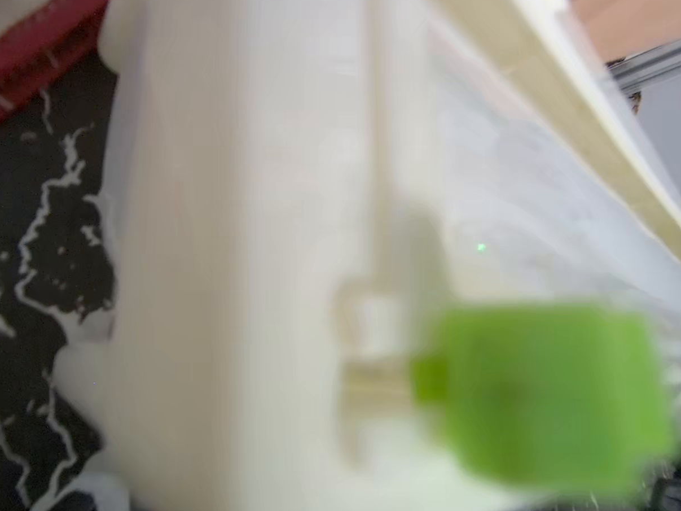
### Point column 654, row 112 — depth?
I'd say 635 millimetres.

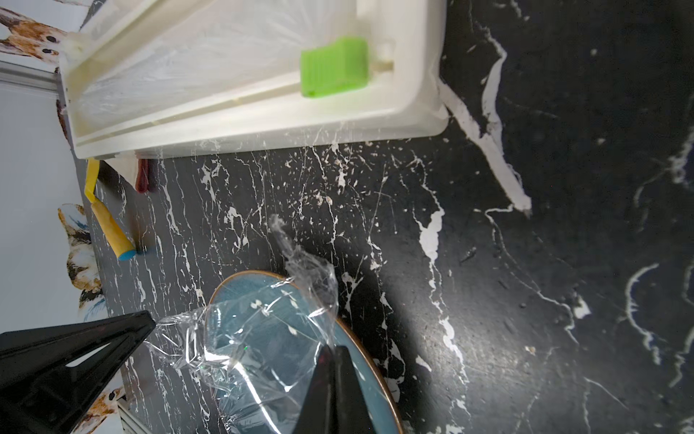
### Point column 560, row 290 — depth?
I'd say 119 millimetres.

